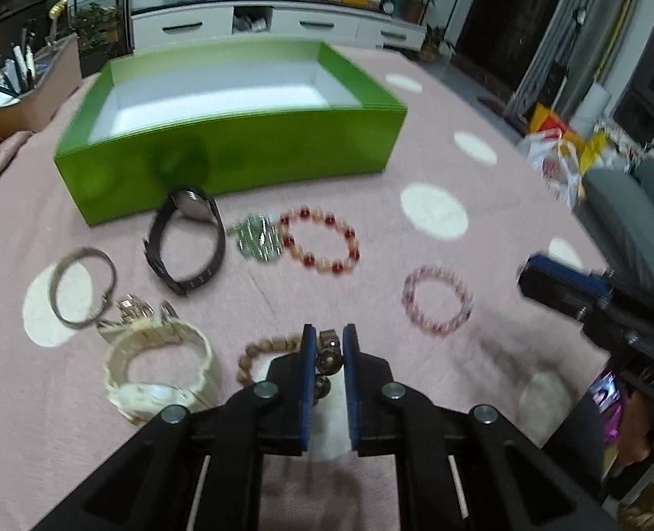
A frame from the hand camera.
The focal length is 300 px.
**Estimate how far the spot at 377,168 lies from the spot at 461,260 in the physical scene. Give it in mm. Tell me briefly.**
Around 115 millimeters.

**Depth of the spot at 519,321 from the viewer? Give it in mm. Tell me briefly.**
Depth: 213 millimeters.

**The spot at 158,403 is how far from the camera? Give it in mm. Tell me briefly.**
Depth: 105 millimeters.

